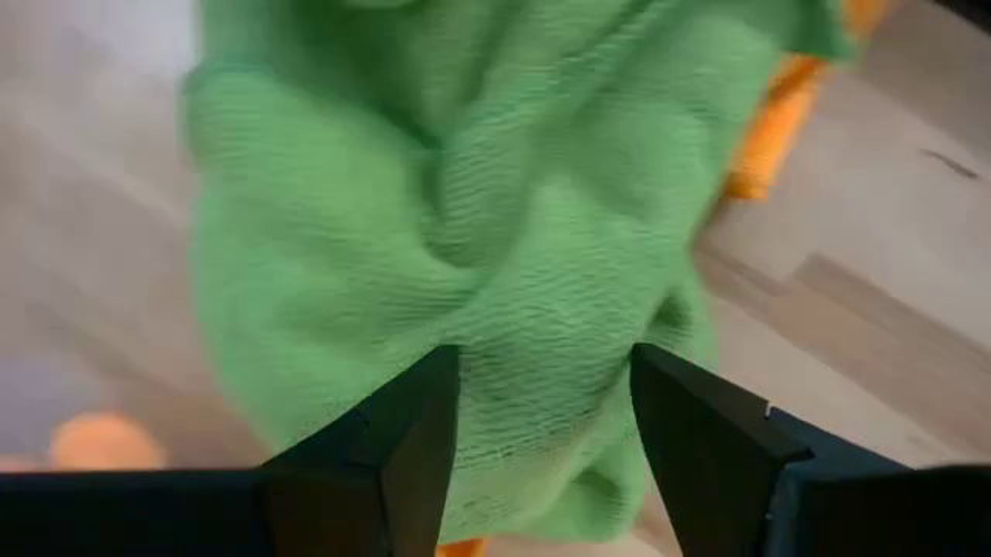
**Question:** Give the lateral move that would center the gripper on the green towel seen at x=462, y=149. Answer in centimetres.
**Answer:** left by 2.0 cm

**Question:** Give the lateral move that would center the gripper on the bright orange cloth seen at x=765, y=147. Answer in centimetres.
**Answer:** right by 5.9 cm

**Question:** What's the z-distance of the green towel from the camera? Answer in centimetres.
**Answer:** 10.5 cm

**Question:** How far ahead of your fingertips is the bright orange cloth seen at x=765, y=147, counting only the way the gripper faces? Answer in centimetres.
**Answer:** 4.2 cm

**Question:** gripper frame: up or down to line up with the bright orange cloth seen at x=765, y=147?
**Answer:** up

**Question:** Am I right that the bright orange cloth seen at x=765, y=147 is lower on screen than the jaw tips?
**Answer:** no

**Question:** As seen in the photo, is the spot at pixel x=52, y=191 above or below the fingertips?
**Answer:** above

